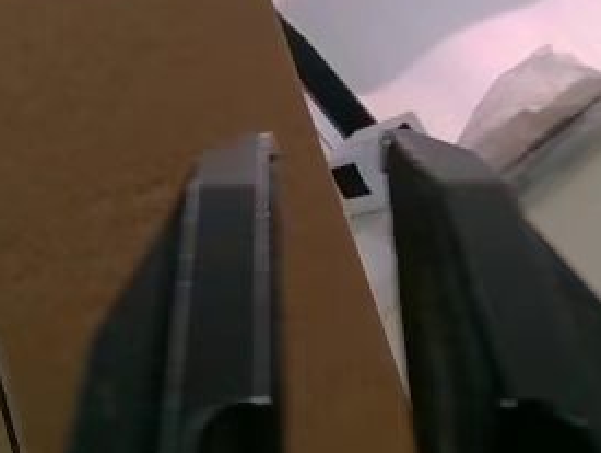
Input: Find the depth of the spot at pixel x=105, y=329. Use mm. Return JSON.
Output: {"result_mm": 72}
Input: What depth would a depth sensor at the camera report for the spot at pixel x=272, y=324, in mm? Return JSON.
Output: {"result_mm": 68}
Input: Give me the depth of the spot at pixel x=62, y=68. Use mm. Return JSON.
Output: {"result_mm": 124}
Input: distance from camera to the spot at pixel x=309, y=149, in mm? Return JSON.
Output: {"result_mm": 136}
